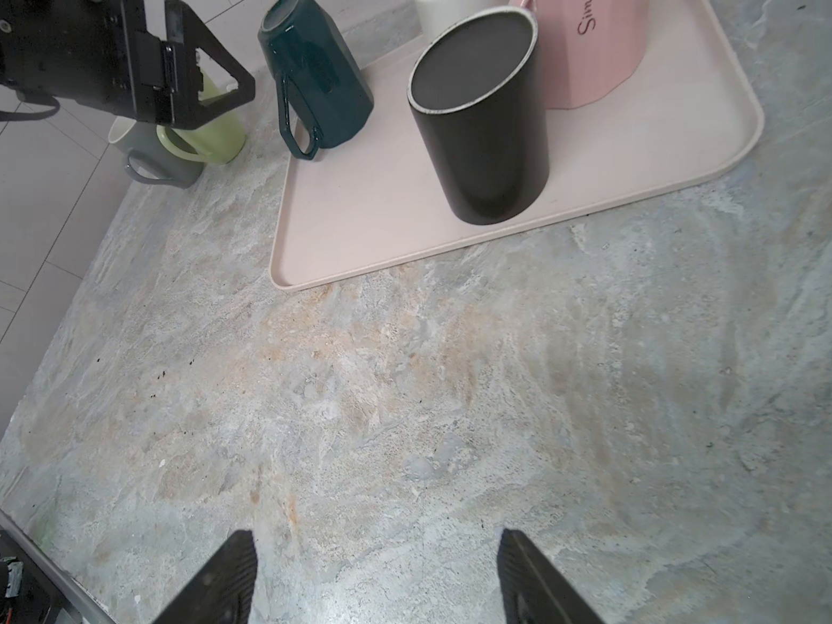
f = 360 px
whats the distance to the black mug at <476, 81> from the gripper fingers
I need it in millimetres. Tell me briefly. Close to 234 millimetres.
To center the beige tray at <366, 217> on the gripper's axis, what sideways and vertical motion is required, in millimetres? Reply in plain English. 14 millimetres to the left and 29 millimetres up to line up with the beige tray at <366, 217>.
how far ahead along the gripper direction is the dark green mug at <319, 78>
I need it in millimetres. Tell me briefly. The dark green mug at <319, 78>: 378 millimetres.
